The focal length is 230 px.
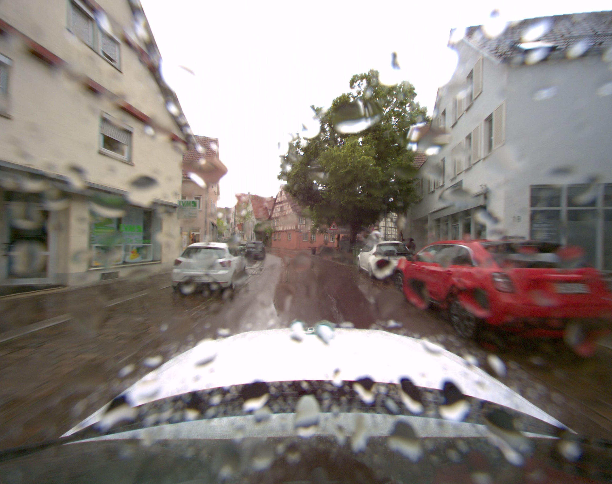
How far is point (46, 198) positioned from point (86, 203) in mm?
1892

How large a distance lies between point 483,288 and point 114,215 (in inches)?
413

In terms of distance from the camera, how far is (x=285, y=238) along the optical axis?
38560 mm

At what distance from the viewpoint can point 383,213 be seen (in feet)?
53.8

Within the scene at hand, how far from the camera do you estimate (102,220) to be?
297 inches

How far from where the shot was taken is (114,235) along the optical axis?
797 cm

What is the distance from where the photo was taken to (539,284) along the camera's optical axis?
9.54 feet

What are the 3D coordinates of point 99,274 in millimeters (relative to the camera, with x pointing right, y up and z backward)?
(-6506, -1025, -7059)

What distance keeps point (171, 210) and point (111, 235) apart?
7.66 feet

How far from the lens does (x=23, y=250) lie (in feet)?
19.9

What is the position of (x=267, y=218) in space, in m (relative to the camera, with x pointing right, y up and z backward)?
(-9.52, 4.92, -50.40)

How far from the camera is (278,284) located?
794 centimetres

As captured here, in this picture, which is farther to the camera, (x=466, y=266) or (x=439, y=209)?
(x=439, y=209)

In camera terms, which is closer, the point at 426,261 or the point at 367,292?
the point at 426,261

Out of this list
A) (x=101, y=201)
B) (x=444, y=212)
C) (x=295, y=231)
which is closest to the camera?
(x=101, y=201)

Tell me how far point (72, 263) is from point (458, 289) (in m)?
9.37

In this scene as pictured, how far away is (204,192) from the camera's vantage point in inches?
776

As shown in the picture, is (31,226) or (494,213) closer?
(31,226)

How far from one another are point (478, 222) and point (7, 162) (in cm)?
1409

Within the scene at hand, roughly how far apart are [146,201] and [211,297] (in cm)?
505

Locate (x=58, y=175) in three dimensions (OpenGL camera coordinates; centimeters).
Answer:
(-631, 162, -573)

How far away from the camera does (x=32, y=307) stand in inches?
236

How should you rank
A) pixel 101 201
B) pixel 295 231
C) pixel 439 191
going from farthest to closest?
pixel 295 231 → pixel 439 191 → pixel 101 201
